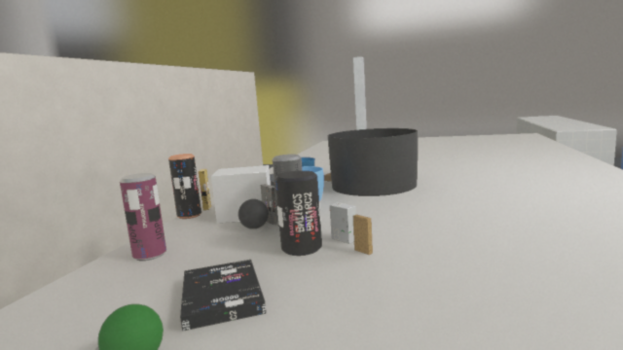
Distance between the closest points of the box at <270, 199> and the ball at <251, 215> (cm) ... 0.6
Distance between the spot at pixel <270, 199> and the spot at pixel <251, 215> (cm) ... 5.4
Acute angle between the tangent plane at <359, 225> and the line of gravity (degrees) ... 0
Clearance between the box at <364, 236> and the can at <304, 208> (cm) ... 5.2
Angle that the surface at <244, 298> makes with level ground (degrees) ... 2
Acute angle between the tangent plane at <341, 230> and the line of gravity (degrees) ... 0
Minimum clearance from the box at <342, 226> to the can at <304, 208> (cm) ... 2.7
